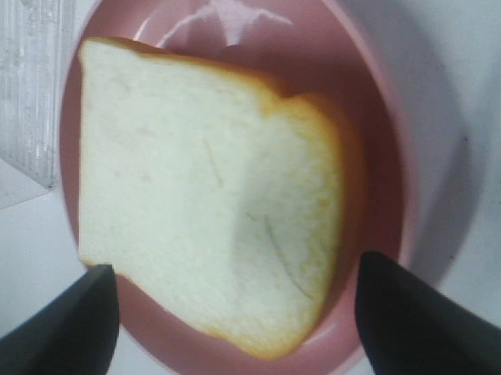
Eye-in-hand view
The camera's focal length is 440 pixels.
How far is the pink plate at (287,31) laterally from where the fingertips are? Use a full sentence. The sideways correction needed to align the end effector with the pink plate at (287,31) is 1.0 inches to the right.
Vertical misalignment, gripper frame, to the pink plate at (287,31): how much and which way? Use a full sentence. In the wrist view, the vertical jog that puts the tool tip in line with the pink plate at (287,31) is 2.5 inches up.
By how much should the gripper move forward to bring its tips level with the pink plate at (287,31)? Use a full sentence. Depth-wise, along the approach, the pink plate at (287,31) lies in front of the fingers by 3.5 inches.
